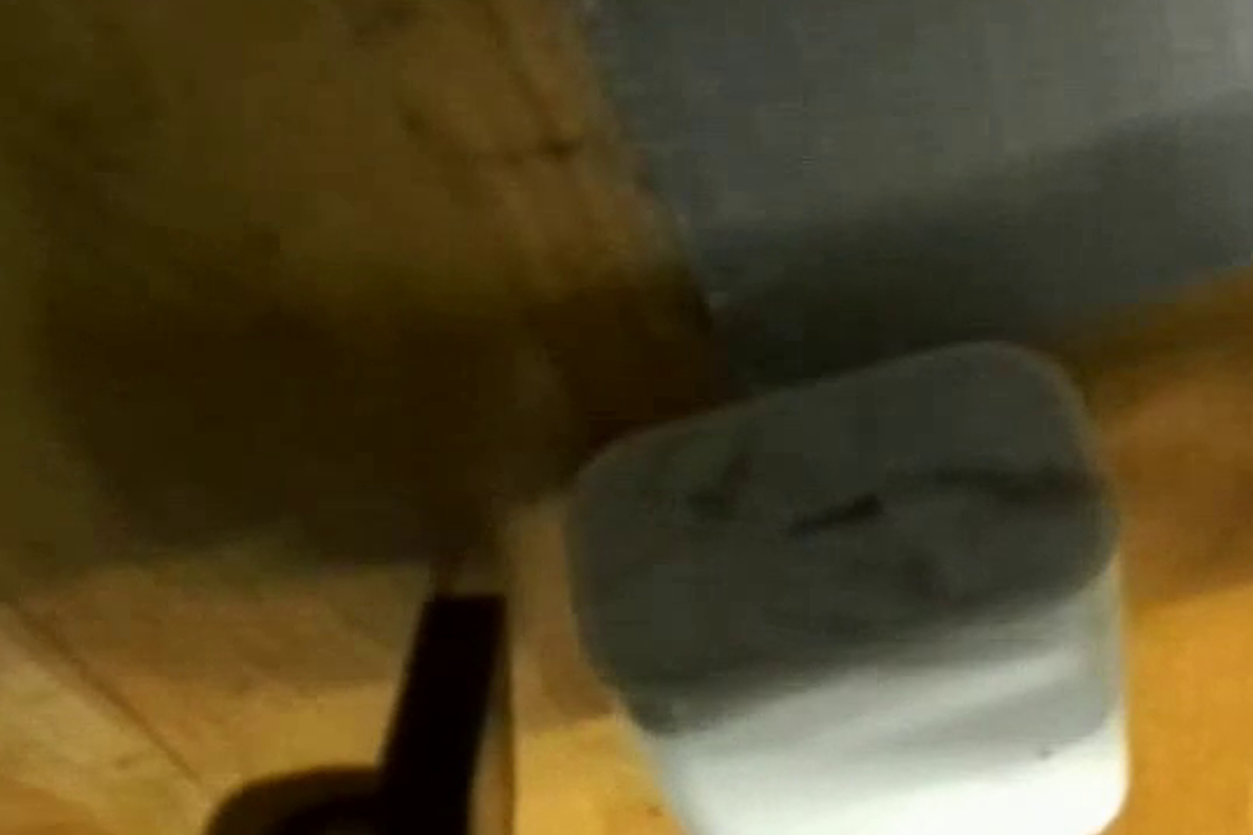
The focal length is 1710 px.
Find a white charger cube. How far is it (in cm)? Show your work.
Location: (864, 675)
Edge pixels: (618, 705), (1117, 565)
Apparent size = √((1117 - 618)² + (705 - 565)²) = 518 px
True size ≈ 3.8 cm
Distance = focal length × true size / apparent size = 1710 × 3.8 / 518 = 12.5 cm
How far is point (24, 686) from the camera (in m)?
0.157
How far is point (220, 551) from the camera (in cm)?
14.5
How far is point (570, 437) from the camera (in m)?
0.140
